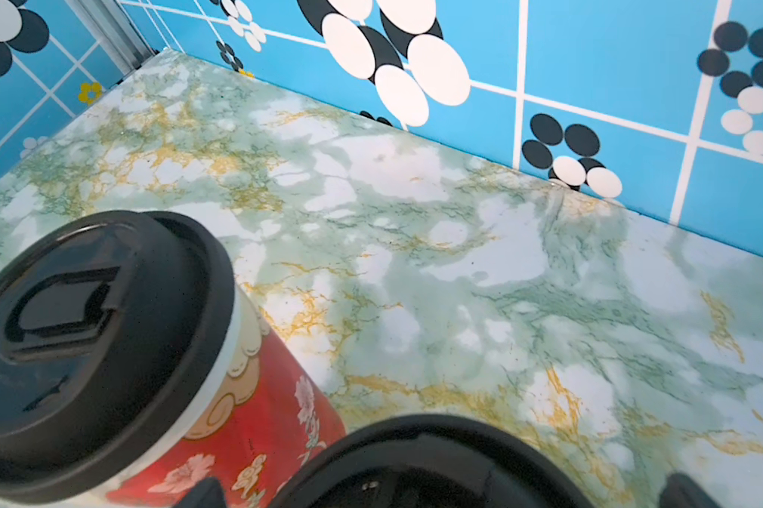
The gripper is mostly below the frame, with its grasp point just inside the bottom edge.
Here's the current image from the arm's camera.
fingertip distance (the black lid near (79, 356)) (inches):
4.2
